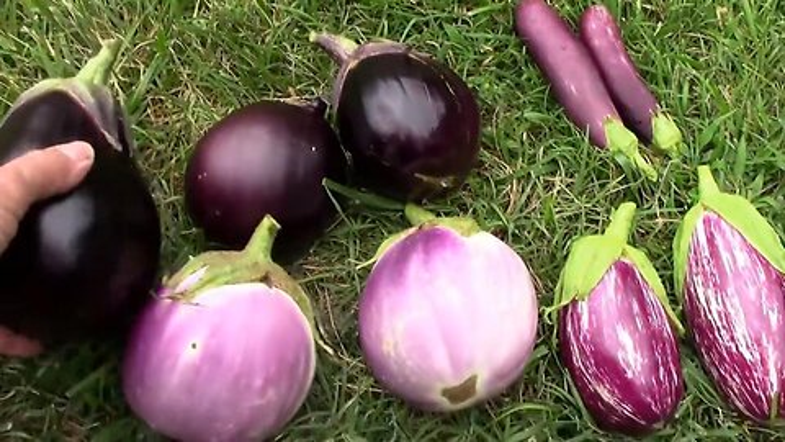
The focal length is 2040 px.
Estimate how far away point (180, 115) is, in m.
1.500
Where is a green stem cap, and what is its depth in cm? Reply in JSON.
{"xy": [627, 146], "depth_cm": 148.8}
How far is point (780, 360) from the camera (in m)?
1.384
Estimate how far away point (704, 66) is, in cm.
154.1
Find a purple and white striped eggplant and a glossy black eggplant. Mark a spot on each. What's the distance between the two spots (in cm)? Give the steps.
Purple and white striped eggplant: at (619, 331), depth: about 138.2 cm
Glossy black eggplant: at (403, 118), depth: about 139.7 cm
Gap across the image: about 20.6 cm
Depth gap = 139.7 - 138.2 = 1.5 cm
Distance = sqrt(gap across the image^2 + depth gap^2) = sqrt(20.6^2 + 1.5^2) = 20.7 cm
